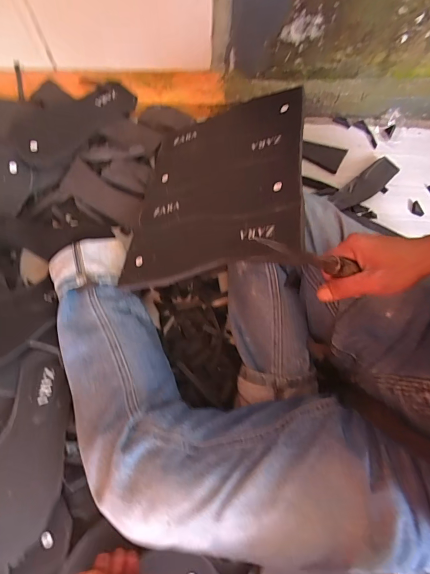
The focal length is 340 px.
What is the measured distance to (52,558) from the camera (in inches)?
15.10

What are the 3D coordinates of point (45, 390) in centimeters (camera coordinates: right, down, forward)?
(-23.1, 14.1, 45.2)

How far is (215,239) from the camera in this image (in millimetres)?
453

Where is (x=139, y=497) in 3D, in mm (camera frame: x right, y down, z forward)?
(-70, 193, 306)

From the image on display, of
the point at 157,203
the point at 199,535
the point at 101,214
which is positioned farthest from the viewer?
the point at 101,214

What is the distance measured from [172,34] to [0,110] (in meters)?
0.625

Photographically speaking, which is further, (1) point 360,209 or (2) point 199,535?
(1) point 360,209

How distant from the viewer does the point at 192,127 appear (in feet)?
2.097

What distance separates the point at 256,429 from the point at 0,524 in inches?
12.21

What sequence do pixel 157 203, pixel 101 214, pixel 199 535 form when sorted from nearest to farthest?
1. pixel 199 535
2. pixel 157 203
3. pixel 101 214

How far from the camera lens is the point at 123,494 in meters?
0.311

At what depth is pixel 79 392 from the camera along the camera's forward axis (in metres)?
0.411

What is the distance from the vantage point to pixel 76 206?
0.600 m

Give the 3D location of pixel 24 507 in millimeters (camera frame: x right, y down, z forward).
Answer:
(-226, 261, 387)

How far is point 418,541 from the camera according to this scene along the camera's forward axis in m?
0.343

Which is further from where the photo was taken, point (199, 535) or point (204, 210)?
point (204, 210)

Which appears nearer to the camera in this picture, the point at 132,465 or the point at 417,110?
the point at 132,465

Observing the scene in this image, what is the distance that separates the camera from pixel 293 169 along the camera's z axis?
463 mm

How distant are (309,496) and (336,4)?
2.308 ft

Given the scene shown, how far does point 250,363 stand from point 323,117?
52.0cm

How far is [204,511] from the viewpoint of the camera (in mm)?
303

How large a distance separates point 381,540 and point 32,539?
0.378 m

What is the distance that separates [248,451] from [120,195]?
0.450m
